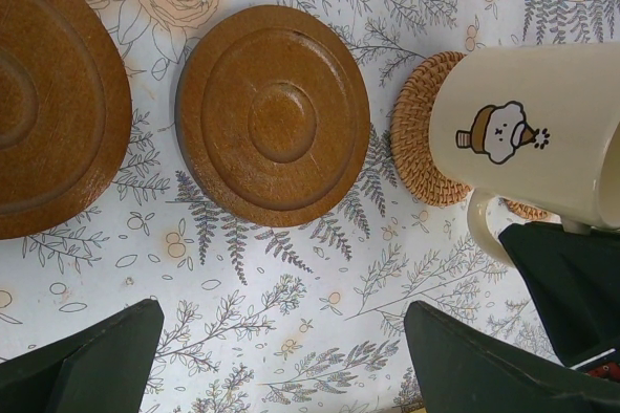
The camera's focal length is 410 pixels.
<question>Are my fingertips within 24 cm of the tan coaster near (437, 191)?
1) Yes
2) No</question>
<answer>1</answer>
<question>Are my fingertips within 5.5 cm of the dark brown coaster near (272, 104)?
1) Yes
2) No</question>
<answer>2</answer>
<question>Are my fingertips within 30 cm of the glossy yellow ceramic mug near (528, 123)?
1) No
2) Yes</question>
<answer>2</answer>
